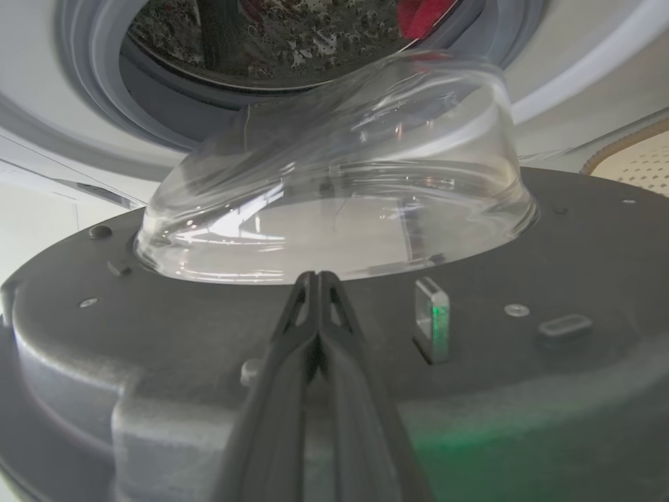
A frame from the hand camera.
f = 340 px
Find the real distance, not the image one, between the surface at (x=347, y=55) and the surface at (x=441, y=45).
9.6cm
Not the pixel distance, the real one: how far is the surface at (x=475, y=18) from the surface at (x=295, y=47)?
17.6cm
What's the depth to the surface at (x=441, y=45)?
35.4cm
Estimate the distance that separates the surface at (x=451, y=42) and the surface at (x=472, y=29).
2.3cm
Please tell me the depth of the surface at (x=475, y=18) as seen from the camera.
32.9cm
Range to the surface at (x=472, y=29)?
33.2cm
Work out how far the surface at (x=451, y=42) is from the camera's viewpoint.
35.0cm
